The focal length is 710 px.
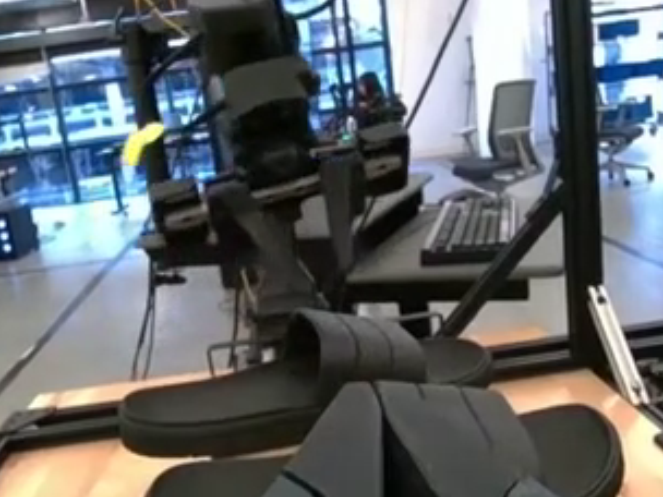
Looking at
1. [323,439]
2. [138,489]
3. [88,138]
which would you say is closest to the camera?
[323,439]

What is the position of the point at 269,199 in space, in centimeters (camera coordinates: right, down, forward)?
(-4.3, -3.3, 48.8)

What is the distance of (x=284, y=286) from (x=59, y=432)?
51.5cm

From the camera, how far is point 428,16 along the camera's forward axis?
5.097m

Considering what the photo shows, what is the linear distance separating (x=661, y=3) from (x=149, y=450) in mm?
5572

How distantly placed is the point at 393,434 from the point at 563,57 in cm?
79.8

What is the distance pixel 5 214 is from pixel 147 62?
4.545 metres

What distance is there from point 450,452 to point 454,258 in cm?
108.6

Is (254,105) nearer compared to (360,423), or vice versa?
(360,423)

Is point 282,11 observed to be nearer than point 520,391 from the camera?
Yes

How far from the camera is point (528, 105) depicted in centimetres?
478.8

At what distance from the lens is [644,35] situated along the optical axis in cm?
517.2

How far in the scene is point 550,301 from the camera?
1.131 m

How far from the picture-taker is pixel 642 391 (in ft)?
2.579

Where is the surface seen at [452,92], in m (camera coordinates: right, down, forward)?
(0.863, -1.114, 5.169)

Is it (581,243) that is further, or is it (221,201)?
(581,243)

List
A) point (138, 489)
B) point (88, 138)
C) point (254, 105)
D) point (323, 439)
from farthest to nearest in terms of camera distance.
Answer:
point (88, 138), point (138, 489), point (254, 105), point (323, 439)

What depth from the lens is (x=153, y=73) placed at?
1329 millimetres

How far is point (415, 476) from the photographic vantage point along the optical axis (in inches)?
3.04

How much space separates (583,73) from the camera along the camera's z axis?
31.62 inches

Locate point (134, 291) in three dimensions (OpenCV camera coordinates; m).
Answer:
(-1.295, 0.281, 4.580)

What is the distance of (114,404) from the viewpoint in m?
0.907

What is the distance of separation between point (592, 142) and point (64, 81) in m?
5.160
